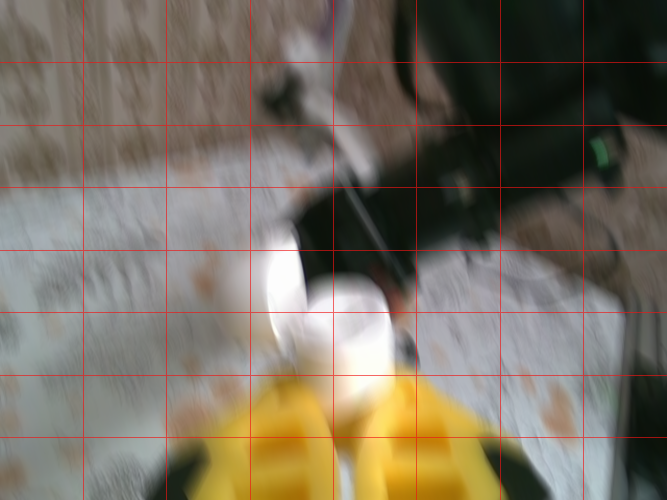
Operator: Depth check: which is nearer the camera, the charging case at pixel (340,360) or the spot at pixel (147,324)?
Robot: The charging case at pixel (340,360).
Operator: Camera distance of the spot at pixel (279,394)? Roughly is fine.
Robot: Roughly 79 millimeters.
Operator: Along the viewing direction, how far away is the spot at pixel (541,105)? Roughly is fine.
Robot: Roughly 169 millimeters.
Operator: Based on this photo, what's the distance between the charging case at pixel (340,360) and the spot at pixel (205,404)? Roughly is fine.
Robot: Roughly 306 millimeters.
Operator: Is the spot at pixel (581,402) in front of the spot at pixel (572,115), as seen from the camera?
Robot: Nope.
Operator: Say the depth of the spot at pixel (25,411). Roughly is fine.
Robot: Roughly 298 millimeters.
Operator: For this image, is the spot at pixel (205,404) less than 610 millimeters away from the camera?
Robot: Yep.
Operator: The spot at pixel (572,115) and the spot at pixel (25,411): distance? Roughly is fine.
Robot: Roughly 394 millimeters.
